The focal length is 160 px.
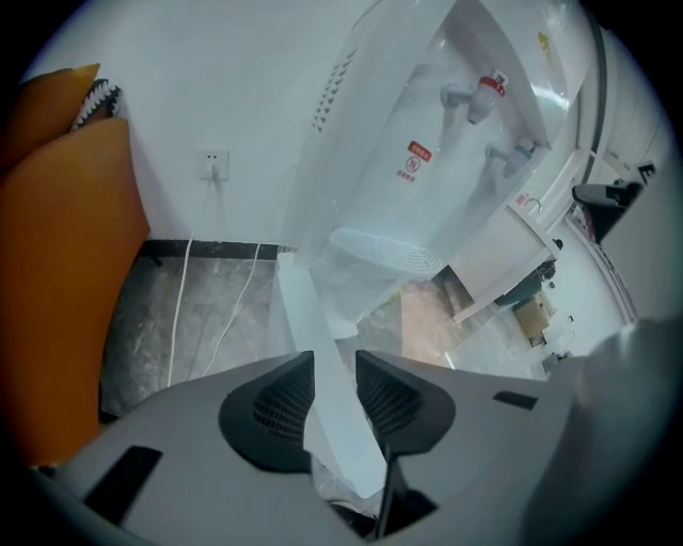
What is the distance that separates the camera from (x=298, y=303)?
18.0 centimetres

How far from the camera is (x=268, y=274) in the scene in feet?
2.091

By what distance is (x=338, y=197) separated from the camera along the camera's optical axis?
0.154 metres

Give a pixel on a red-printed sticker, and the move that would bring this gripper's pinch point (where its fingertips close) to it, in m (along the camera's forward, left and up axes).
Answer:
(417,161), offset (0.059, -0.091, 0.195)

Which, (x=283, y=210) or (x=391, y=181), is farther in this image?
(x=283, y=210)

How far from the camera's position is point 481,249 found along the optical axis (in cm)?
83.5

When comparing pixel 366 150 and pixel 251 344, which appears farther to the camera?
pixel 251 344

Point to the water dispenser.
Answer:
[372,127]

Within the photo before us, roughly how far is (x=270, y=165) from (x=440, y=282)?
4.581ft

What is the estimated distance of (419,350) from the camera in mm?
713

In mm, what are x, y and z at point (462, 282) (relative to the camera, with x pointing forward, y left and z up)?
(986, -878, -66)

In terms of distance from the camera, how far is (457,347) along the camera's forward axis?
2.715ft

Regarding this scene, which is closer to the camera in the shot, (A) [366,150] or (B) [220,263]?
(A) [366,150]

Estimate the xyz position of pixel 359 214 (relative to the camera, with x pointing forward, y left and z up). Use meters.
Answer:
(0.202, -0.025, 0.076)

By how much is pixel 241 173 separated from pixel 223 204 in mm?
125

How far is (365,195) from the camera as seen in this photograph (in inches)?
7.36

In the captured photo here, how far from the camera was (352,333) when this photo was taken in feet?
1.606

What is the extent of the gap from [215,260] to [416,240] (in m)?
0.720

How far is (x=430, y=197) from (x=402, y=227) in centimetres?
6.2
